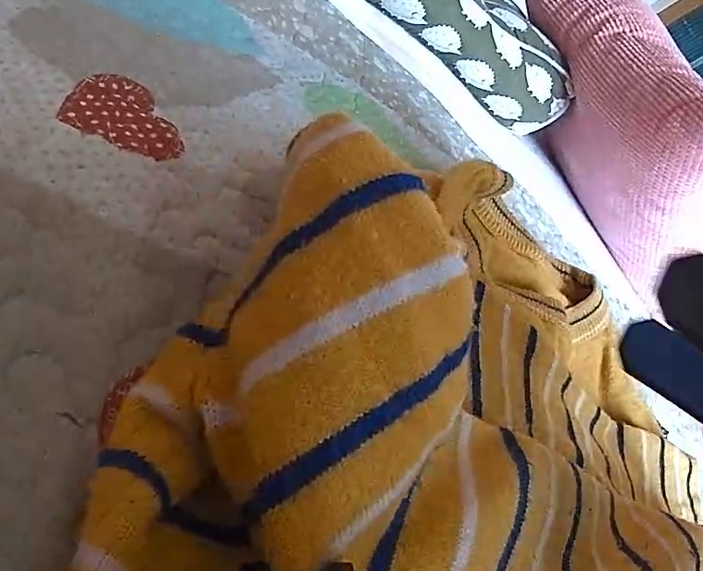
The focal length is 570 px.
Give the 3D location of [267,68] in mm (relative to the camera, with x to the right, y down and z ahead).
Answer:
(-38, -108, 263)

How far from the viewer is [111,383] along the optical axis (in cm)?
12.4

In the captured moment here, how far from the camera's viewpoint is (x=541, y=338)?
0.261 meters

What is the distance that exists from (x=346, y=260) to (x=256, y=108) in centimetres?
13.9

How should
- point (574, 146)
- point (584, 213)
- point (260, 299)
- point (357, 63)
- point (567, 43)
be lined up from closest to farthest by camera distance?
point (260, 299) < point (357, 63) < point (567, 43) < point (574, 146) < point (584, 213)

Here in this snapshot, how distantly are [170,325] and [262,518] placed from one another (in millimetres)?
63

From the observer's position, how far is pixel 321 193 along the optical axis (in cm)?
13.3

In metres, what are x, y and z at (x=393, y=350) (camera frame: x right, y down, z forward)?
(0.009, 0.014, 0.122)

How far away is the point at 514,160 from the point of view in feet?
1.699

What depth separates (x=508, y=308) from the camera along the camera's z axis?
0.812ft

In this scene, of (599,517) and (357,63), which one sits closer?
(599,517)

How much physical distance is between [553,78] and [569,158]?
119mm

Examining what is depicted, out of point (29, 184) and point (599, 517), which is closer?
point (29, 184)

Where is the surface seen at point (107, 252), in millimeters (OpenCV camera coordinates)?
(-64, -11, 143)

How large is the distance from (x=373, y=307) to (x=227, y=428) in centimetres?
4.0

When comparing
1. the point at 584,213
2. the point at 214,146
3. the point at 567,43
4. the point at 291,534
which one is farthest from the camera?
the point at 584,213

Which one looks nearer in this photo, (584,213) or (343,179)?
(343,179)

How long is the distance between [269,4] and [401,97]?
9.8cm

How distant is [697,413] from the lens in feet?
0.469

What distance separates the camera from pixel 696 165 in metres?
0.418

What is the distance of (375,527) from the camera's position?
0.114 m

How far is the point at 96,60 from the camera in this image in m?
0.181

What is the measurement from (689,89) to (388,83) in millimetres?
275
